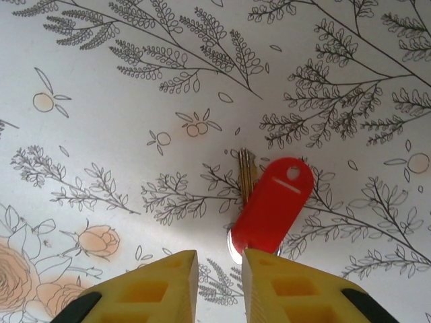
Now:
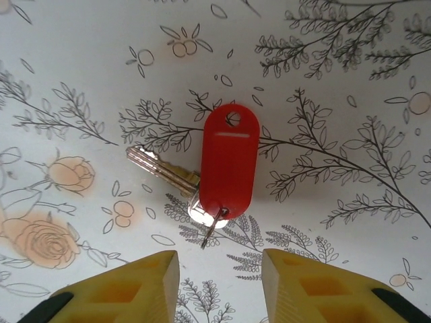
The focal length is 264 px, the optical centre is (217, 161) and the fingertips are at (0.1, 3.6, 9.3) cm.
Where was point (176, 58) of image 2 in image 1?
[189, 137]
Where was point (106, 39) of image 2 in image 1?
[130, 125]
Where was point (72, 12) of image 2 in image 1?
[101, 106]
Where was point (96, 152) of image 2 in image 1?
[121, 221]
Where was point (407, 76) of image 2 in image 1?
[402, 140]
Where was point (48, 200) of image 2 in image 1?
[77, 265]
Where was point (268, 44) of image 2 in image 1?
[271, 121]
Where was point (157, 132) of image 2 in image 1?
[175, 202]
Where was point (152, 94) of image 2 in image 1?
[170, 169]
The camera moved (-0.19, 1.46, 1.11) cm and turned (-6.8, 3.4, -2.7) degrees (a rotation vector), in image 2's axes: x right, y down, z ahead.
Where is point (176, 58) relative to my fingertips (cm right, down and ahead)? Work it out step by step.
Match in image 1: (189, 137)
Lens distortion: small
Without the rotation = (189, 137) rotated by (6.8, -3.4, 2.7) degrees = (174, 103)
Parallax in y = 103 - 58 = 45 px
Pixels from centre = 103 - 161 = -58 px
Depth = (focal length · move down - pixels from centre · move ahead) / parallax = (264 · 1.46 - (-58) · 1.11) / 45 = (385.44 - (-64.38)) / 45 = 449.82 / 45 = 10.0 cm
Right of the camera = (x - centre x) · depth / focal length = (176 - 217) · 10.0 / 264 = -1.6 cm
Down from the camera = (y - centre y) · depth / focal length = (58 - 161) · 10.0 / 264 = -3.9 cm
From the fingertips = (right, down, depth) - fingertips = (-1.6, -3.9, 10.0) - (0.1, 3.6, 9.3) = (-1.7, -7.5, 0.7) cm
Between the fingers? no
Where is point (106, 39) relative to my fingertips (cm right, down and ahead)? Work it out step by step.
Match in image 1: (130, 125)
Lens distortion: small
Without the rotation = (130, 125) rotated by (6.8, -3.4, 2.7) degrees = (112, 87)
Parallax in y = 87 - 39 = 48 px
Pixels from centre = 87 - 161 = -74 px
Depth = (focal length · move down - pixels from centre · move ahead) / parallax = (264 · 1.46 - (-74) · 1.11) / 48 = (385.44 - (-82.14)) / 48 = 467.58 / 48 = 9.7 cm
Right of the camera = (x - centre x) · depth / focal length = (106 - 217) · 9.7 / 264 = -4.1 cm
Down from the camera = (y - centre y) · depth / focal length = (39 - 161) · 9.7 / 264 = -4.5 cm
From the fingertips = (right, down, depth) - fingertips = (-4.1, -4.5, 9.7) - (0.1, 3.6, 9.3) = (-4.2, -8.1, 0.4) cm
Between the fingers? no
